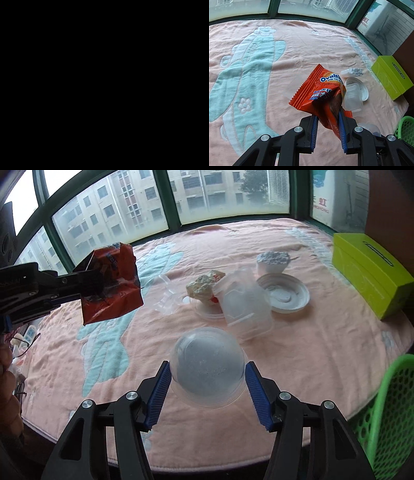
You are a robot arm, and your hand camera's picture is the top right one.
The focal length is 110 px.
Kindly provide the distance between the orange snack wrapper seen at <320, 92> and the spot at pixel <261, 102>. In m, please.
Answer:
0.186 m
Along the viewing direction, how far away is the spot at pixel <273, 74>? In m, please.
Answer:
0.296 m
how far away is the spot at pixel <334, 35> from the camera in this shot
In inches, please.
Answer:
23.0 in
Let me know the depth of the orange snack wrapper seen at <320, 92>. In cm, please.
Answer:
10.8 cm
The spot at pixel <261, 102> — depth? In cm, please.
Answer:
23.8 cm
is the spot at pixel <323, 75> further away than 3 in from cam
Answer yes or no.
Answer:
Yes
